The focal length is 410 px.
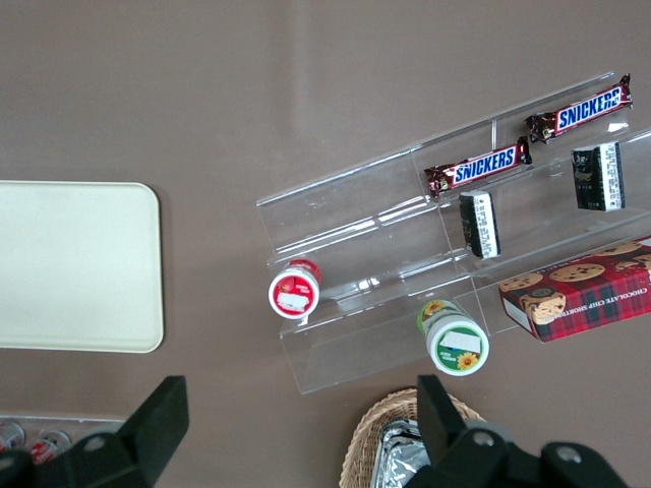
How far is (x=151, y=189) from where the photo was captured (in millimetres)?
587

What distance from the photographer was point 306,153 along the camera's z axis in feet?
1.857

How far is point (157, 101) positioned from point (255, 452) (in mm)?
549

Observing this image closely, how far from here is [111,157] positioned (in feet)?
1.933

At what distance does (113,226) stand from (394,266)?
418mm

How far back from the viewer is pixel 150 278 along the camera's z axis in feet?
1.988

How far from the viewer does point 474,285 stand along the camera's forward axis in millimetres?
454

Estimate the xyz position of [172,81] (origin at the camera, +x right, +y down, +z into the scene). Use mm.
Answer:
(-223, -223, 567)

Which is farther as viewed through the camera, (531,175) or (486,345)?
(531,175)

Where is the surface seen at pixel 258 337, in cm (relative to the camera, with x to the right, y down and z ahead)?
(-11.0, 14.5, 60.8)

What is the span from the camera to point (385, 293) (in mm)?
574

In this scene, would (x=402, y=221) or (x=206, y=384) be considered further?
(x=206, y=384)

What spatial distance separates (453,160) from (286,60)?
265 millimetres

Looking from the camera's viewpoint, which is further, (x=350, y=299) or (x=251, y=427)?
(x=251, y=427)

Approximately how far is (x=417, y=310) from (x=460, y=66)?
0.329m

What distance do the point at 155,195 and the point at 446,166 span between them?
0.408 meters

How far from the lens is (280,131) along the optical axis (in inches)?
22.25

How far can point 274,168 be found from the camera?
572 mm

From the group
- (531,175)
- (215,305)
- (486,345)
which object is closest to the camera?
(486,345)

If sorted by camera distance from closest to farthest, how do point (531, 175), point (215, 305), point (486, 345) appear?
point (486, 345) → point (531, 175) → point (215, 305)

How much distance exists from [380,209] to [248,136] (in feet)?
0.698

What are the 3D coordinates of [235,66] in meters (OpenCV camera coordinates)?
(-0.132, -0.240, 0.557)

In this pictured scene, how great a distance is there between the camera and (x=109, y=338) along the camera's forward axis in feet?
2.055
